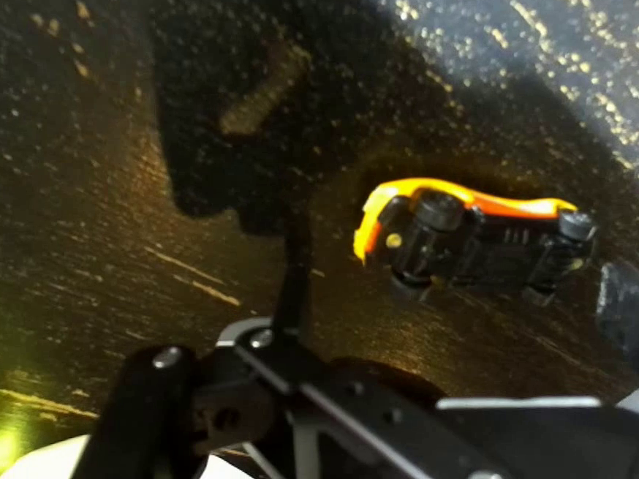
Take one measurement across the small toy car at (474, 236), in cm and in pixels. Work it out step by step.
Real span ≈ 2.8 cm
Edges: (466, 288), (481, 193)
Span in pixels = √((481 − 466)² + (288 − 193)²) = 96 px
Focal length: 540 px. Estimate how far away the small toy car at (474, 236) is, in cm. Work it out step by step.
Distance from the camera = focal length × real span ÷ span in pixels = 540 × 2.8 ÷ 96 = 15.8 cm
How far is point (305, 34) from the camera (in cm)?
12.5
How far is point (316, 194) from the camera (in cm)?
15.1
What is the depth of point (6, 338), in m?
0.160
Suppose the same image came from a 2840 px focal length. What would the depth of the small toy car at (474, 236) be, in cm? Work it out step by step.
Distance from the camera = focal length × real span ÷ span in pixels = 2840 × 2.8 ÷ 96 = 82.8 cm
